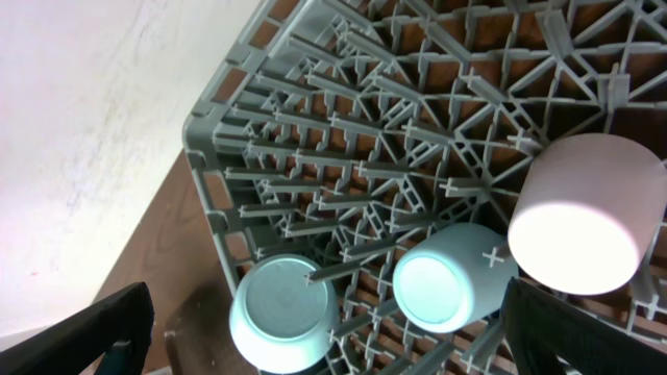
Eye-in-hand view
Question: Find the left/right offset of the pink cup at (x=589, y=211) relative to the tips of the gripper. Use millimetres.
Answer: Right 126 millimetres.

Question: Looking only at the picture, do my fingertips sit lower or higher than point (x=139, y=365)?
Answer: Higher.

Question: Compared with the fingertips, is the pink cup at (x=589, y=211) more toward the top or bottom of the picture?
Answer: Top.

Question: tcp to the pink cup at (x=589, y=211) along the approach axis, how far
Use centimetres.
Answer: 7.3 centimetres.

